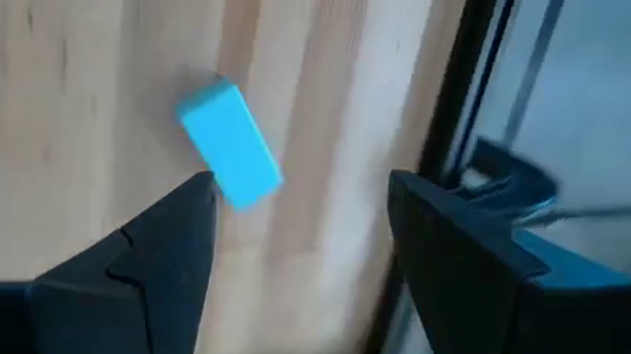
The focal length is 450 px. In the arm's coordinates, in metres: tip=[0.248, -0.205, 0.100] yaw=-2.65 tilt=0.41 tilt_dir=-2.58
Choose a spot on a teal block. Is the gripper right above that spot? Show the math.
Teal block: pixel (217, 120)
Where the gripper would land: (189, 79)
Gap right in the picture ≈ 0.009 m
Gap up in the picture ≈ -0.016 m
Picture right, in the arm's axes = (cos(yaw), sin(yaw)) = (cos(-2.65), sin(-2.65)) = (-0.882, -0.472)
Picture up, in the arm's axes = (-sin(yaw), cos(yaw)) = (0.472, -0.882)
Move = gap right * picture right + gap up * picture up = 0.009 * (-0.882, -0.472) + (-0.016) * (0.472, -0.882) = (-0.015, 0.010) m
Target = tip + move = (0.248, -0.205) + (-0.015, 0.010) = (0.233, -0.195) m
Distance to move = sqrt((-0.015)^2 + 0.010^2) = 0.018 m
Lined up (within 0.02 m)? 0.018 < 0.02, so yes
